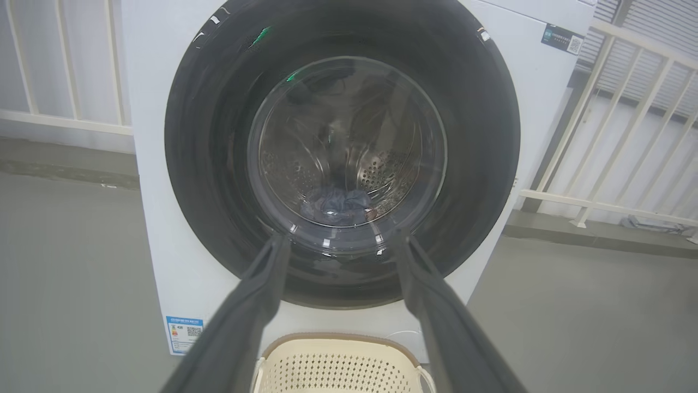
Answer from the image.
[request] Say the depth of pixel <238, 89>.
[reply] 31.4 cm
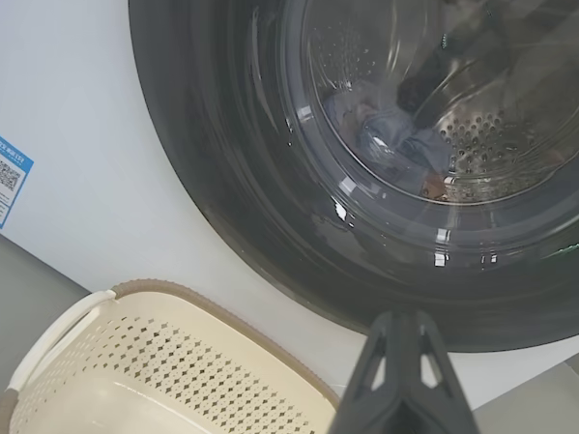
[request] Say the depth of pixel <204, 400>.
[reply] 55.2 cm
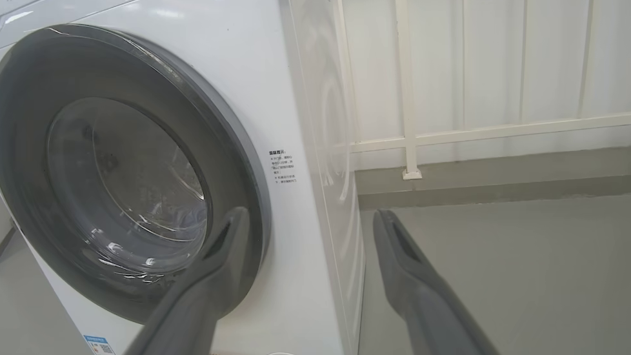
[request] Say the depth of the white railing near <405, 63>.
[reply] 122.8 cm
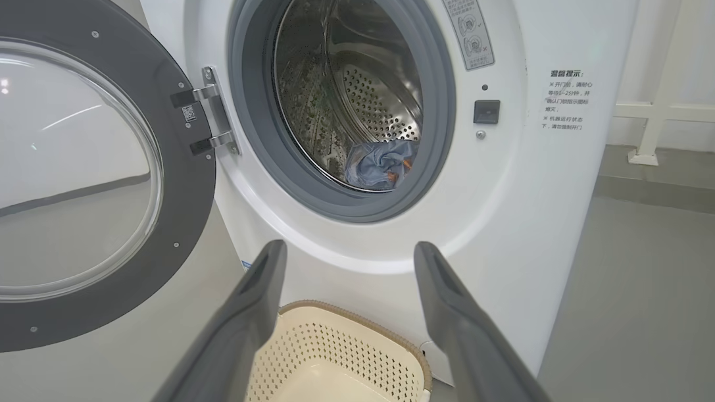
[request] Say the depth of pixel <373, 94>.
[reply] 76.2 cm
